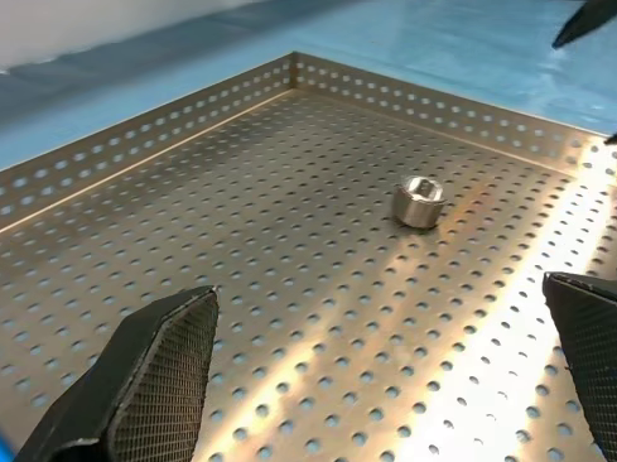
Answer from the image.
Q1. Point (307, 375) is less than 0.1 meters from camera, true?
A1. no

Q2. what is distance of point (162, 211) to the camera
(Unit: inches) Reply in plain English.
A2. The z-distance from the camera to point (162, 211) is 13.7 inches.

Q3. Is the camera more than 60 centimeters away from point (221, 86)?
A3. no

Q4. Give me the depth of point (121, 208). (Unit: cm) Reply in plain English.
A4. Point (121, 208) lies at roughly 35.0 centimeters from the camera.

